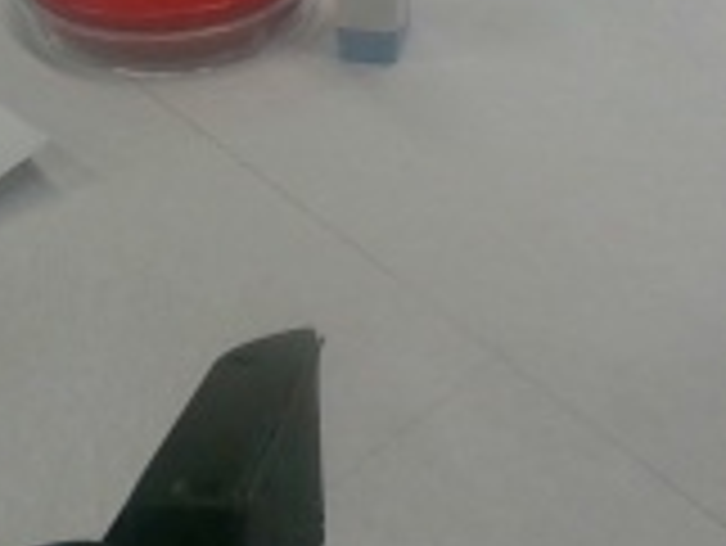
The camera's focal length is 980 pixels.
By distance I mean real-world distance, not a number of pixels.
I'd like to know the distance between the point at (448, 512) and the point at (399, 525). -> 0.9 centimetres
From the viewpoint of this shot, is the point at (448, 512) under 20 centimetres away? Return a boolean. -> True
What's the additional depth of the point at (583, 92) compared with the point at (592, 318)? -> 5.7 centimetres
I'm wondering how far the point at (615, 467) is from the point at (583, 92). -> 11.7 centimetres
